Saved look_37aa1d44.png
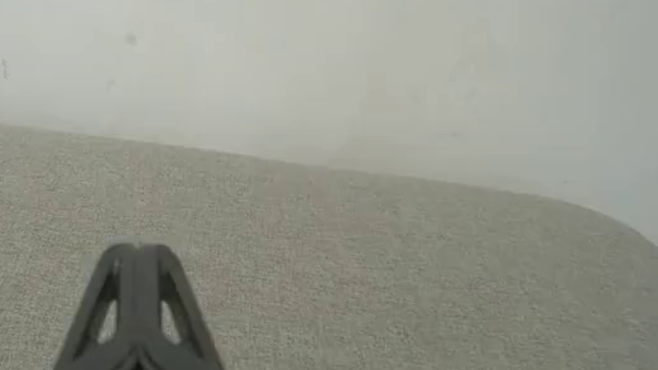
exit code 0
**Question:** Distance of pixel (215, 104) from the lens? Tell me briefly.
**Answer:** From the viewpoint of this photo, pixel (215, 104) is 0.601 m away.

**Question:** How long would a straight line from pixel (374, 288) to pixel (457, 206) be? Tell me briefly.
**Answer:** distance from pixel (374, 288) to pixel (457, 206) is roughly 0.148 m

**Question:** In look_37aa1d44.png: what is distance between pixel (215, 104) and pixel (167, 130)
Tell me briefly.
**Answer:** In the real scene, pixel (215, 104) and pixel (167, 130) are separated by 0.057 m, point to point.

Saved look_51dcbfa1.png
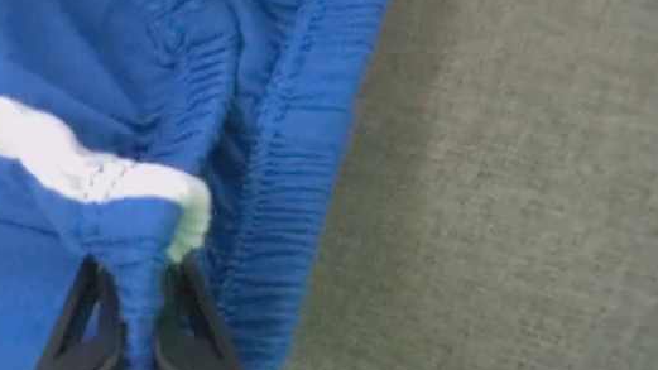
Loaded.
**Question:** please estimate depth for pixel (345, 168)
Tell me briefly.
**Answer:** Looking through the camera, pixel (345, 168) is about 0.142 m away.

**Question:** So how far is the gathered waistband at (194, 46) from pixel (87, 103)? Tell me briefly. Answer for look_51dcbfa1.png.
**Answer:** Going straight from the gathered waistband at (194, 46) to pixel (87, 103) covers 0.025 m.

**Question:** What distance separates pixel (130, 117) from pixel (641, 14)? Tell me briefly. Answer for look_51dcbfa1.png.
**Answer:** The real-world distance between pixel (130, 117) and pixel (641, 14) is approximately 0.100 m.

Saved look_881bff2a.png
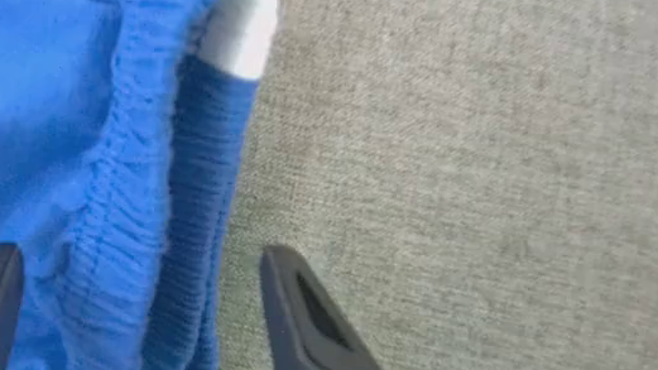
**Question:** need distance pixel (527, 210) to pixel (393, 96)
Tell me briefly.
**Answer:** Taking depth into account, pixel (527, 210) and pixel (393, 96) are 0.040 m apart.

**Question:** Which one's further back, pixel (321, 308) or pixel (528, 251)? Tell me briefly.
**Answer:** Depth comparison of pixel (321, 308) and pixel (528, 251): the farther is pixel (528, 251).

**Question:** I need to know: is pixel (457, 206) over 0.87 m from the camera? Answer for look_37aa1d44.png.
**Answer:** No.

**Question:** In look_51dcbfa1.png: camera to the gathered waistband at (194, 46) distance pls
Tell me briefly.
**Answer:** The gathered waistband at (194, 46) is at a depth of 0.120 m.

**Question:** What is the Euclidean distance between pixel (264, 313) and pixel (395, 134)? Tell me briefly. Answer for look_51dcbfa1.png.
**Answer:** The direct distance between pixel (264, 313) and pixel (395, 134) works out to 0.049 m.

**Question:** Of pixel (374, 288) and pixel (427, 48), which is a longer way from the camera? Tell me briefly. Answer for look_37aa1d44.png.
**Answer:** From the camera's viewpoint, the farther of pixel (374, 288) and pixel (427, 48) is pixel (427, 48).

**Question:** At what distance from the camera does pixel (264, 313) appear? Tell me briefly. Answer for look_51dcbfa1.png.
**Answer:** The distance between the lens and pixel (264, 313) is 0.119 m.

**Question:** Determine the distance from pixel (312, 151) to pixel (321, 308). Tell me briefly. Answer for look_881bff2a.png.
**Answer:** Taking depth into account, pixel (312, 151) and pixel (321, 308) are 0.057 m apart.

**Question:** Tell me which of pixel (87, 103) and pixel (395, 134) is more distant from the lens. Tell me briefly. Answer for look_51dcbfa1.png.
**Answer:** Between pixel (87, 103) and pixel (395, 134), the greater distance from the camera belongs to pixel (395, 134).

